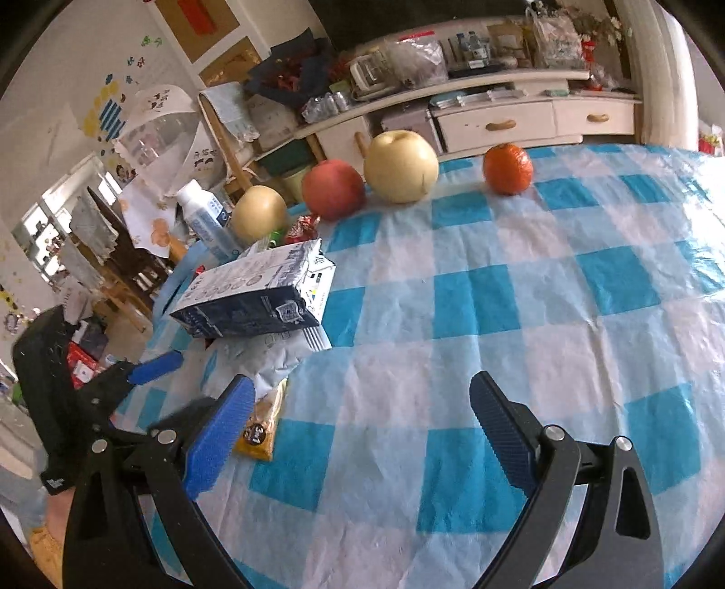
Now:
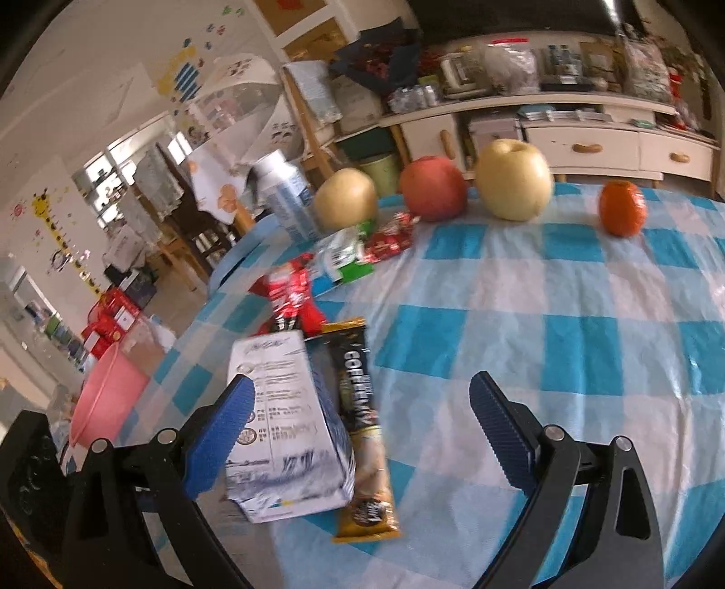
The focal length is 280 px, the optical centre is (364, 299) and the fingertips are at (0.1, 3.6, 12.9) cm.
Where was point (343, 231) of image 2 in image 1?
[258, 242]
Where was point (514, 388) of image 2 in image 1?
[409, 342]
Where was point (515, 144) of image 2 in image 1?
[399, 134]
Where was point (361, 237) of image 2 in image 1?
[271, 244]
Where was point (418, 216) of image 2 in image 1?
[320, 216]
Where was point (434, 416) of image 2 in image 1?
[344, 380]
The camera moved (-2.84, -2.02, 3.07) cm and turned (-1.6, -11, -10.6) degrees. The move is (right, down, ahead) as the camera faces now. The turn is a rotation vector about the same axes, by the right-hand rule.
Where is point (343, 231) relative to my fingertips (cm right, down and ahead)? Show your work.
In image 1: (258, 242)
Lens distortion: too large to triangulate
Depth by eye: about 30.7 cm
Right of the camera: about -2.4 cm
Down from the camera: about -7.7 cm
From the fingertips = (right, down, depth) - fingertips = (-2.4, -7.7, 30.7) - (0.1, 3.6, 12.9) = (-2.5, -11.3, 17.8) cm
If I closed now, would that point be between the fingertips? no
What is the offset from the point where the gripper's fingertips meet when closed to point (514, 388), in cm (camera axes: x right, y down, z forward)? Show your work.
In image 1: (409, 342)
Lens distortion: too large to triangulate
Depth by eye: about 13.8 cm
Right of the camera: about 8.6 cm
Down from the camera: about 5.1 cm
From the fingertips = (right, down, depth) - fingertips = (8.6, 5.1, 13.8) - (0.1, 3.6, 12.9) = (8.5, 1.5, 0.9) cm
If I closed now, would that point be between the fingertips? no
